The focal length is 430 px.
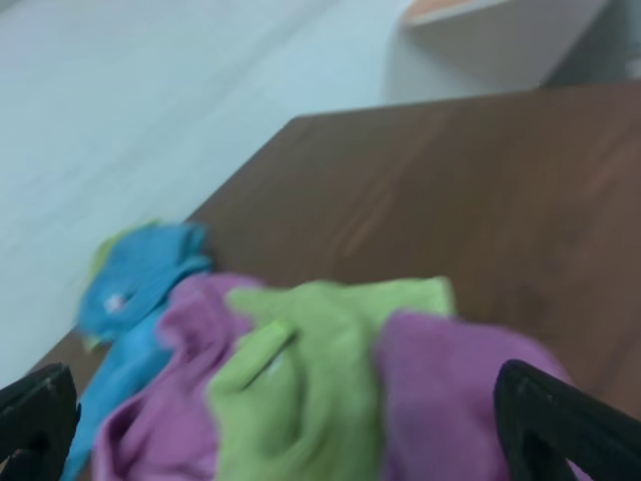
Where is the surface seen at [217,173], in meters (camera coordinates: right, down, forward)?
(-0.172, -0.112, 0.704)

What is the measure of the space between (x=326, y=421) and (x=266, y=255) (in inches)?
10.45

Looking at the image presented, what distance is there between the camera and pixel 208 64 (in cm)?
66.6

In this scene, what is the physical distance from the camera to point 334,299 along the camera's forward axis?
0.983 ft

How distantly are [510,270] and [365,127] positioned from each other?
35.4 centimetres

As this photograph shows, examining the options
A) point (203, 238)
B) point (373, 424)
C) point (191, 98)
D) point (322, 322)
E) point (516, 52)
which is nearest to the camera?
point (373, 424)

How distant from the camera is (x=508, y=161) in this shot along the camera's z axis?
1.390 ft

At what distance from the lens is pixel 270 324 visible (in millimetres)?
331

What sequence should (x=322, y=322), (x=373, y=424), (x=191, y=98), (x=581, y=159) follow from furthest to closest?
(x=191, y=98)
(x=581, y=159)
(x=322, y=322)
(x=373, y=424)

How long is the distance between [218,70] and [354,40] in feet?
1.020

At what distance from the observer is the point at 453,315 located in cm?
32.2

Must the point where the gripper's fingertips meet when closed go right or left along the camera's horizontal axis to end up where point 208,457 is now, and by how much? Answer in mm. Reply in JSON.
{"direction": "left", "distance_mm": 69}

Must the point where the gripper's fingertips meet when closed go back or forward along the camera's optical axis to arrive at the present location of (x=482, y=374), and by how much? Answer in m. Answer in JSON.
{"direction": "forward", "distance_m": 0.124}

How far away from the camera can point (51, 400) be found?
3.19 inches

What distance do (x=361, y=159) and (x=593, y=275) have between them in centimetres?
31.6

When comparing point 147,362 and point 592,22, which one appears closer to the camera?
point 147,362

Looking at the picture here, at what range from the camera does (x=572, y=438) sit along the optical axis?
0.248ft

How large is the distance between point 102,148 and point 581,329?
0.590m

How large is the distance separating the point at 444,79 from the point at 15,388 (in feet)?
3.239

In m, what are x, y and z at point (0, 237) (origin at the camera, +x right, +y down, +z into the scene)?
(-0.415, -0.004, 0.521)

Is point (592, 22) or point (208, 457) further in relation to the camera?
point (592, 22)

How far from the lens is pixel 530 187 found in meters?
0.384

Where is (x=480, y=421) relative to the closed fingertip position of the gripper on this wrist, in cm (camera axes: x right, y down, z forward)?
(8.0, 4.6, 10.5)

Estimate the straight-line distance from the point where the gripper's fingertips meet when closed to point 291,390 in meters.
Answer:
0.213

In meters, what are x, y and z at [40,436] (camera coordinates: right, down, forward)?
(-0.054, 0.038, 0.078)

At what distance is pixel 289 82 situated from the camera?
2.515 ft

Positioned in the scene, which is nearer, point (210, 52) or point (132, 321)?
point (132, 321)
